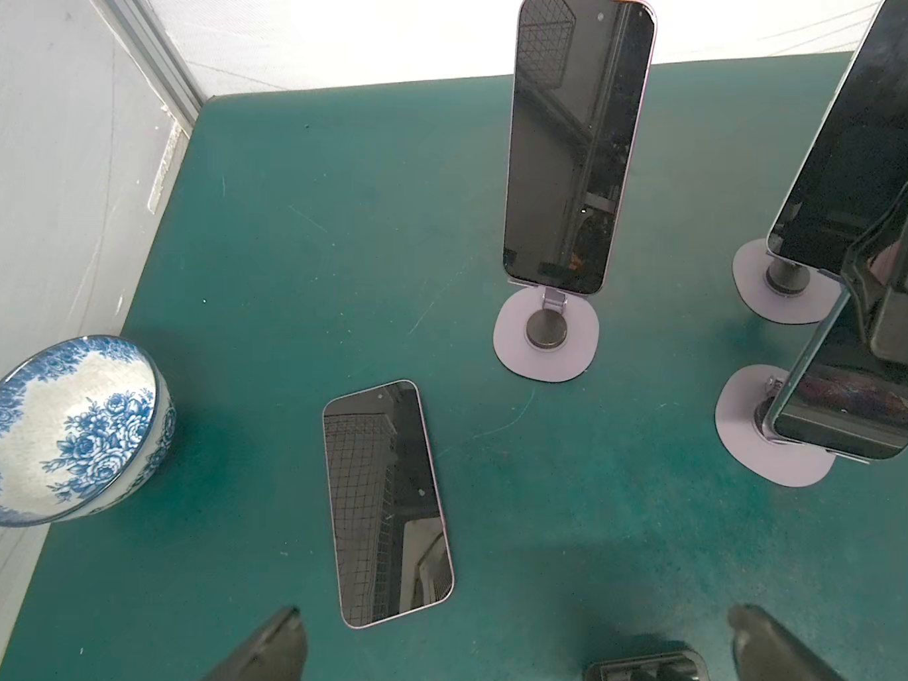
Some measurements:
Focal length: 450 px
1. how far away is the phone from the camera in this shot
approx. 29.7 centimeters
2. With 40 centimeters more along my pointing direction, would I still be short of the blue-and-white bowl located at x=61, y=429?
nope
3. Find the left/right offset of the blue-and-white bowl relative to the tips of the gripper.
left: 32.2 centimeters
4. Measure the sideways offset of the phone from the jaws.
left: 8.6 centimeters
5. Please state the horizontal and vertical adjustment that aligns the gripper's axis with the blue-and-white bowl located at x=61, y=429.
left: 32.2 centimeters; down: 8.2 centimeters
